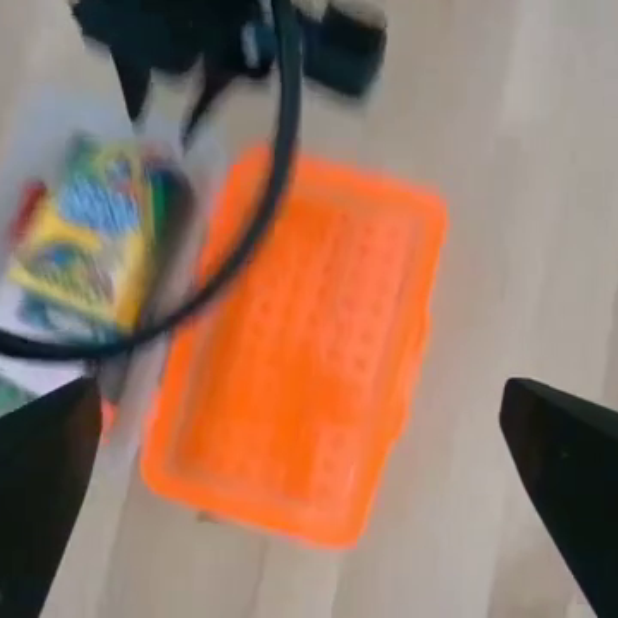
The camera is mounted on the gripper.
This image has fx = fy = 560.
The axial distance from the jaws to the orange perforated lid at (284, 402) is 21.9 centimeters.
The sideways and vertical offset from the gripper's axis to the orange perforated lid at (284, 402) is 1.3 centimeters to the right and 12.7 centimeters down.
